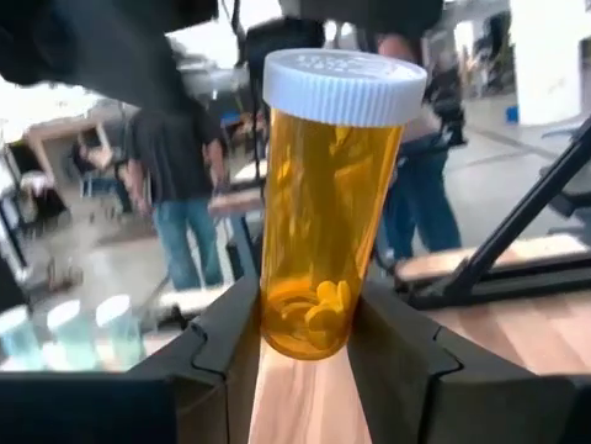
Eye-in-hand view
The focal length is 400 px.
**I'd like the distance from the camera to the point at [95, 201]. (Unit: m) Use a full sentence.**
The point at [95, 201] appears at a camera distance of 4.429 m.

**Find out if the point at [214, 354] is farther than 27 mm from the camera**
Yes.

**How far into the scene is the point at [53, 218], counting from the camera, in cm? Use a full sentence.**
Seen from the camera, the point at [53, 218] lies at a depth of 411.8 cm.

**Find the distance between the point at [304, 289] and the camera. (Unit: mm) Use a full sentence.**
Looking through the camera, the point at [304, 289] is about 87 mm away.

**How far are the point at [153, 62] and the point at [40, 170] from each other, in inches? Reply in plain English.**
Straight-line distance, the point at [153, 62] to the point at [40, 170]: 186.5 in.

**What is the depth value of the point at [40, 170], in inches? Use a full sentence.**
In this image, the depth of the point at [40, 170] is roughly 158.4 in.

